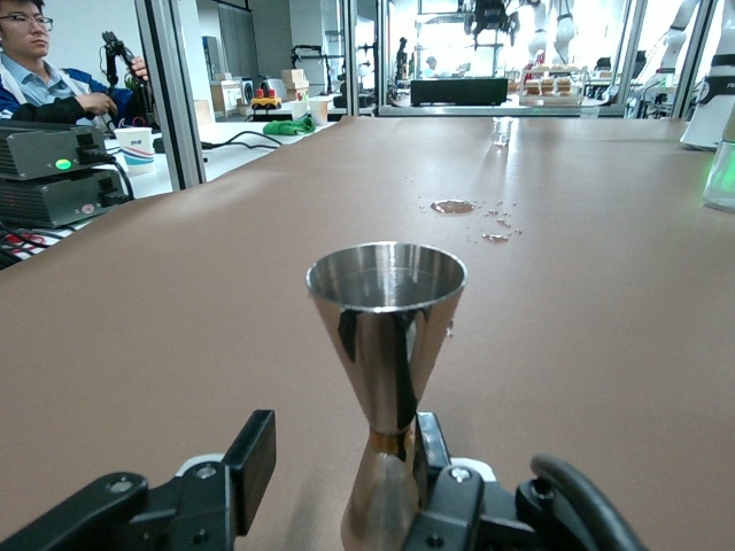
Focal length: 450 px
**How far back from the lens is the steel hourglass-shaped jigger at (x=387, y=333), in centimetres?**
The distance between the lens and the steel hourglass-shaped jigger at (x=387, y=333) is 12.0 centimetres.

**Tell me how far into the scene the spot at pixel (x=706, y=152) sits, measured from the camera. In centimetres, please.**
The spot at pixel (x=706, y=152) lies at roughly 96.1 centimetres from the camera.

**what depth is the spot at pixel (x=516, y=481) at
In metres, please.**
The camera is separated from the spot at pixel (x=516, y=481) by 0.204 metres.

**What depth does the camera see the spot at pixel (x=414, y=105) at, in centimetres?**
Looking through the camera, the spot at pixel (x=414, y=105) is about 226.0 centimetres away.

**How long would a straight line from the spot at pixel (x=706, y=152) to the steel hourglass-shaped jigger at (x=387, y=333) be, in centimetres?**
The spot at pixel (x=706, y=152) and the steel hourglass-shaped jigger at (x=387, y=333) are 115.1 centimetres apart.

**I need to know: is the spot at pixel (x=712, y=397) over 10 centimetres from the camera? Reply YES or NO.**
YES

